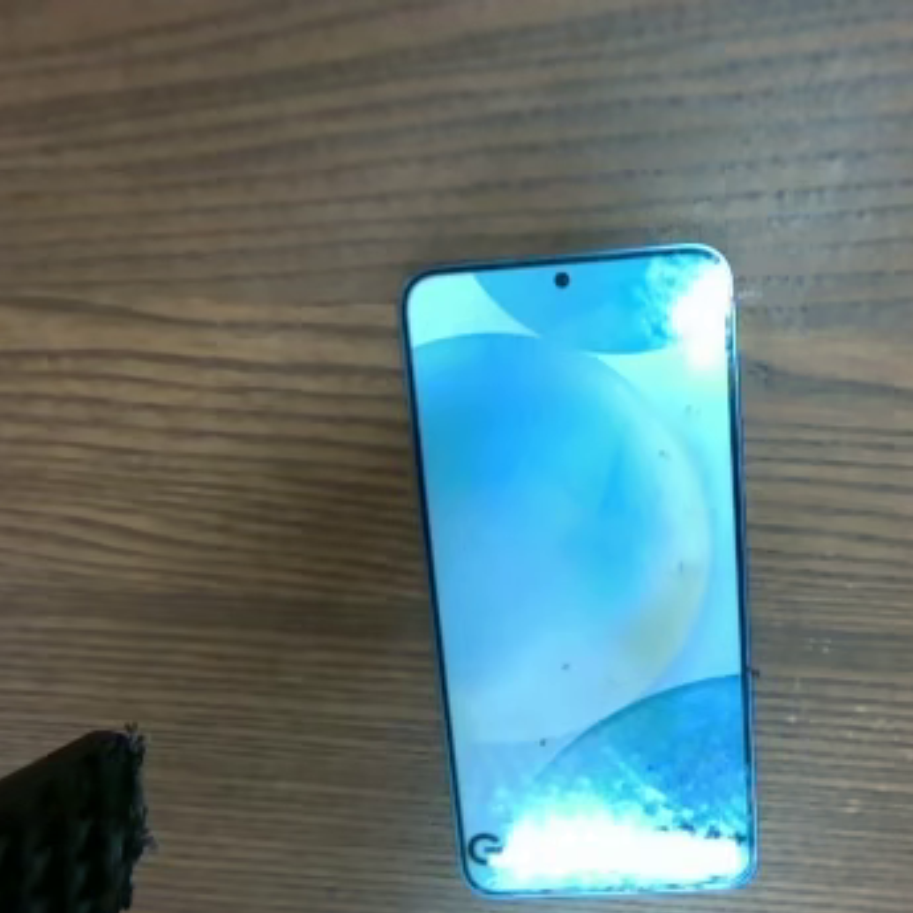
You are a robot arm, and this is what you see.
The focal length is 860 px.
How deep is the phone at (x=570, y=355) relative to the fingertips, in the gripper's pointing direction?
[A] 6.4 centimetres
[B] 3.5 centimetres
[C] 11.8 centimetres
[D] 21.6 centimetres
C

